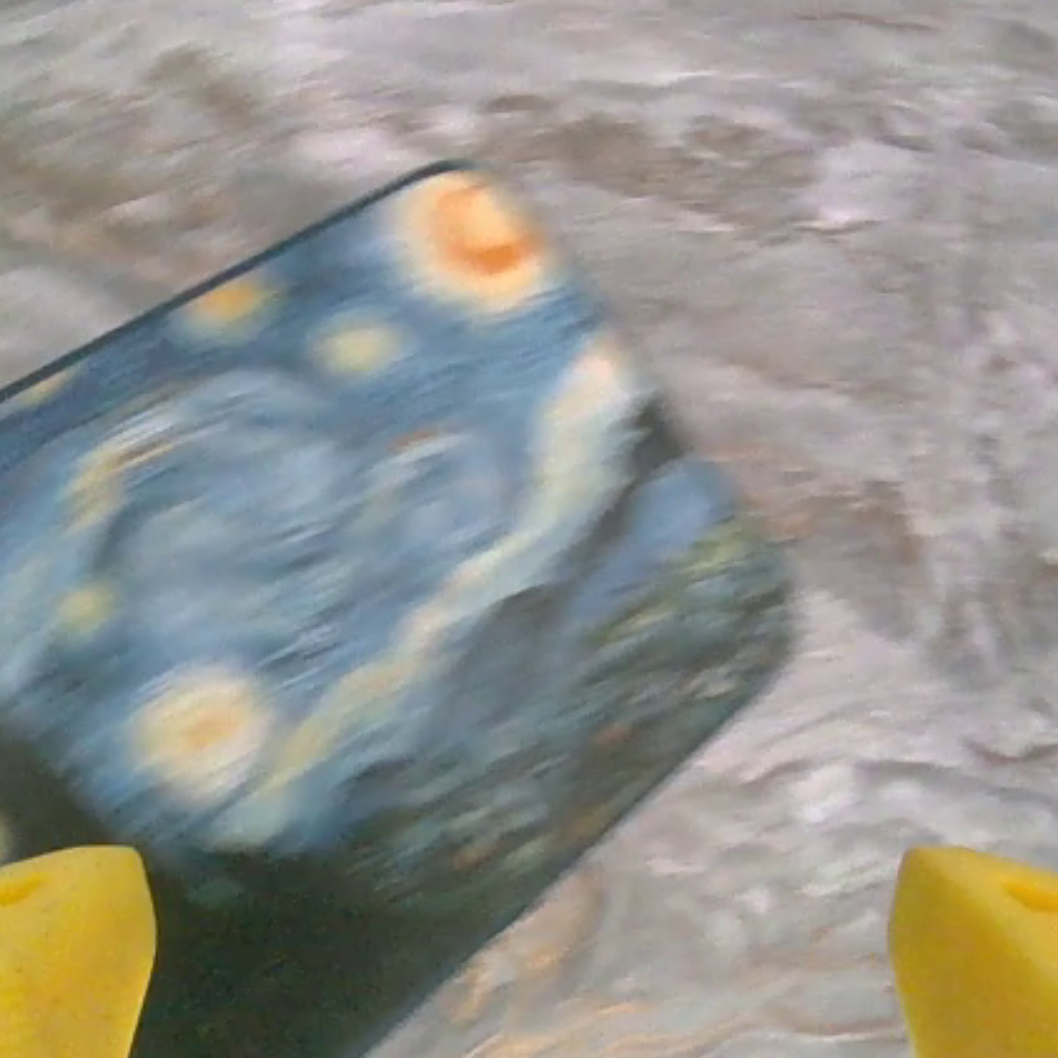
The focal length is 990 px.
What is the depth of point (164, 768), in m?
0.164
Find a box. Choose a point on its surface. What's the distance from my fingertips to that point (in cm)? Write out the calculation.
Where the fingertips would meet: pixel (520, 903), depth: about 9.3 cm
Box: pixel (269, 607), depth: about 17.5 cm
Ahead = object depth - fingertip depth = 17.5 - 9.3 = 8.2 cm
Right of the fingertips: about -4.3 cm
Down from the fingertips: about -2.2 cm
Straight-line distance = sqrt(ahead^2 + right^2 + down^2) = sqrt(8.2^2 + (-4.3)^2 + (-2.2)^2) = 9.5 cm
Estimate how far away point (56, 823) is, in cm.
15.8
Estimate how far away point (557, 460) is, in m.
0.198
